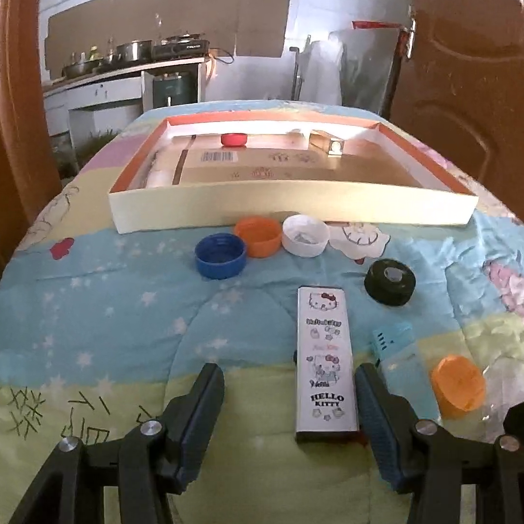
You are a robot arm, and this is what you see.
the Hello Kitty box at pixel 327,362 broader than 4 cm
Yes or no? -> no
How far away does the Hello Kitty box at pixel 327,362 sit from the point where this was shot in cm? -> 12.3 cm
